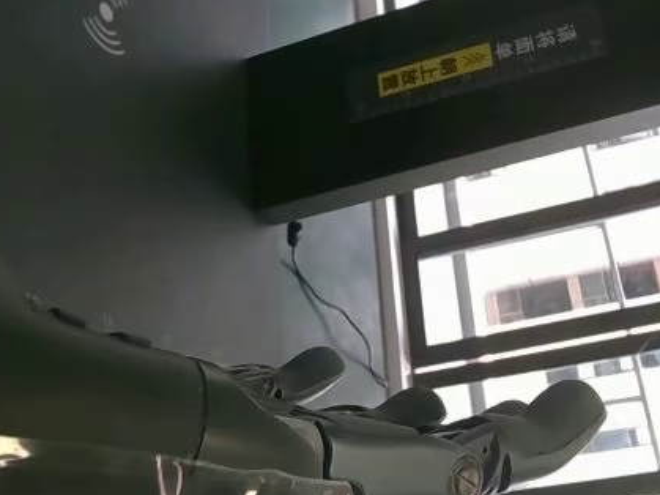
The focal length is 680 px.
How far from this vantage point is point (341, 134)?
57.5 centimetres

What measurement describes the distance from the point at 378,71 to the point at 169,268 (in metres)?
0.243

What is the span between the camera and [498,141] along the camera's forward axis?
0.511 m

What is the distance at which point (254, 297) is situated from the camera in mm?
585

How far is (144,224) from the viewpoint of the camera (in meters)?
0.461

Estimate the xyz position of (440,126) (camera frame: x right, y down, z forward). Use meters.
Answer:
(0.089, -0.097, 0.536)

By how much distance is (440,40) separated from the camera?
562 mm

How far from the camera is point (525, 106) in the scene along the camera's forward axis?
0.510 m

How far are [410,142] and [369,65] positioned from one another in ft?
0.289

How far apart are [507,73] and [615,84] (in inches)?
3.32

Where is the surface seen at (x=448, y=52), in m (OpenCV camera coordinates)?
(0.099, -0.162, 0.555)

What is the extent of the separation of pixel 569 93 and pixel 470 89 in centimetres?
8.0

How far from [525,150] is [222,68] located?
27.4 cm

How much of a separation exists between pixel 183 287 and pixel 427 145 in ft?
0.702

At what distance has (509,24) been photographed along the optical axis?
54.0 cm

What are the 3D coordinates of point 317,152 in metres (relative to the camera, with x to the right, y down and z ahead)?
(-0.009, -0.081, 0.581)

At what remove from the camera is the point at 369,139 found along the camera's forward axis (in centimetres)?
56.1

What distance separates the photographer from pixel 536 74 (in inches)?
20.24
